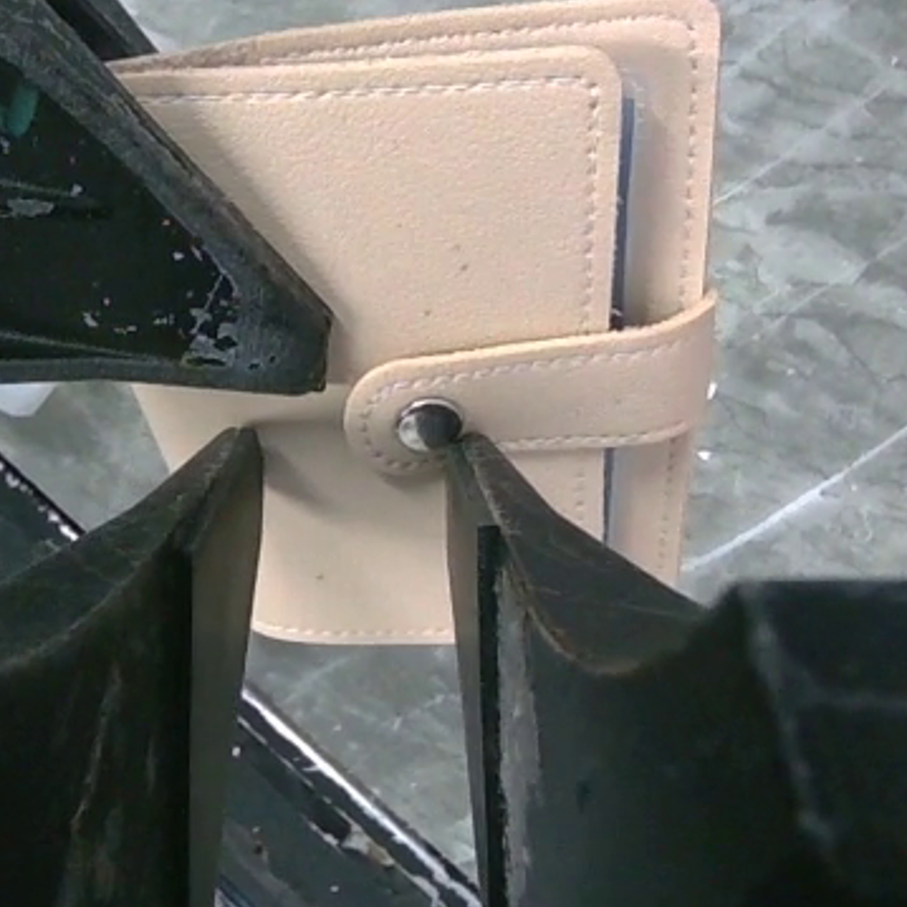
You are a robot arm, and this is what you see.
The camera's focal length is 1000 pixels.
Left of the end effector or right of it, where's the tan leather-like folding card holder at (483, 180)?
right
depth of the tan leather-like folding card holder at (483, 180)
12.2 cm
